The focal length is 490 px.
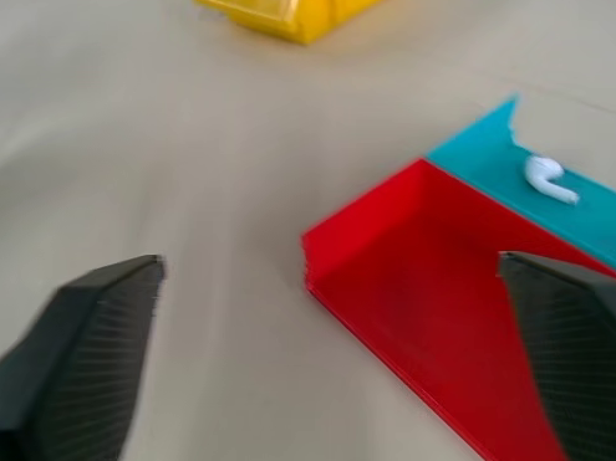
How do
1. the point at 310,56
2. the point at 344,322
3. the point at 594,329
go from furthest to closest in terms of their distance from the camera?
the point at 310,56, the point at 344,322, the point at 594,329

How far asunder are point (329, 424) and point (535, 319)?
118 millimetres

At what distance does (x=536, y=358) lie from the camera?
8.7cm

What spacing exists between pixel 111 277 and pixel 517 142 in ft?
0.869

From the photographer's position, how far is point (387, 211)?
0.241 metres

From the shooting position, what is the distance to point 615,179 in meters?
0.251

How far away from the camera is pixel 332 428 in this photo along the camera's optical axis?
0.185 m

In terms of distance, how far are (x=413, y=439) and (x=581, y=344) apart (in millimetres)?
120

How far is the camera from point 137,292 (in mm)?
85

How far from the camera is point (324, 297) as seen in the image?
226mm

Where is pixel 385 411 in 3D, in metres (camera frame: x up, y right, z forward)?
(-0.070, 0.029, 0.186)

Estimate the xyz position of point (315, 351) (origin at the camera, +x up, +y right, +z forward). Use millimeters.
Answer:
(-52, 3, 209)

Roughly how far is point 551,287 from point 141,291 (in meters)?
0.071

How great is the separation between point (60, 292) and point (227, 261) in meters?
0.179

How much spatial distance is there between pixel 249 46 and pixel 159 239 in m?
0.242

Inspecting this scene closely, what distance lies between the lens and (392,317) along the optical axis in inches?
8.41

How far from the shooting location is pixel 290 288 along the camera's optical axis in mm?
235

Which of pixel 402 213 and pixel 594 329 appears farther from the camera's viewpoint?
pixel 402 213

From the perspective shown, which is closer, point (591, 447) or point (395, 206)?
point (591, 447)

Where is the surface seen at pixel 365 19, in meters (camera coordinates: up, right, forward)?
(0.191, 0.051, 0.445)

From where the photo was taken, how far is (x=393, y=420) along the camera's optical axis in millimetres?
183

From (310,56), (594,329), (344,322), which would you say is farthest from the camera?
(310,56)
